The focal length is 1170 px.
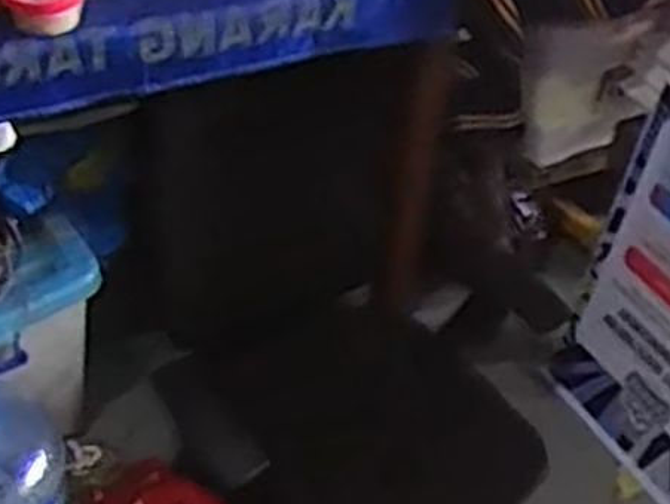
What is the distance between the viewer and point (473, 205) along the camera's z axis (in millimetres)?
2024

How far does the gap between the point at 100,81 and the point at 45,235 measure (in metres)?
0.346

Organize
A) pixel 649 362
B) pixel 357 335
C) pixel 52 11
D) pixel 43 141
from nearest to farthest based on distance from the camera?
pixel 52 11
pixel 43 141
pixel 649 362
pixel 357 335

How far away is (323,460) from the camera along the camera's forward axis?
1759 mm

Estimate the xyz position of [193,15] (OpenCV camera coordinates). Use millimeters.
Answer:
(-181, -302, 1494)

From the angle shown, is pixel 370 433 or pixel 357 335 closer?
pixel 370 433

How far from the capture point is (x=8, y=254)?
1.592 meters

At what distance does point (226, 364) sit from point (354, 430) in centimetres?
21.7

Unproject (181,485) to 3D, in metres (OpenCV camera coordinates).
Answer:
(-0.233, 0.355, 1.756)

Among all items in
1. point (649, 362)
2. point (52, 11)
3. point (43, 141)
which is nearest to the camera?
point (52, 11)

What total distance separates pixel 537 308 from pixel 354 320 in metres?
0.330

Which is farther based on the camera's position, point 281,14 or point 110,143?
point 110,143

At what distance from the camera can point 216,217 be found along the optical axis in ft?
6.097

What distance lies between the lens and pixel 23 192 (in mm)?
1677

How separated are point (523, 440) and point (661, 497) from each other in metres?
0.318

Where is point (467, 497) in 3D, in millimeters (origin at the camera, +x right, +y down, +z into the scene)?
(198, 367, 1750)

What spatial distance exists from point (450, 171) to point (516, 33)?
29.4cm

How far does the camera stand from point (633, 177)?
187.3 cm

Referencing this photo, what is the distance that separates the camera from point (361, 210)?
76.29 inches

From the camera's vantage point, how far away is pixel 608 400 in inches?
77.85

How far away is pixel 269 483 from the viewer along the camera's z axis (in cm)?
176.2

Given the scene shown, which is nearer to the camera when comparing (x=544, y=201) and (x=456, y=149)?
(x=456, y=149)

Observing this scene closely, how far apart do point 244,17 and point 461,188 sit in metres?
0.615
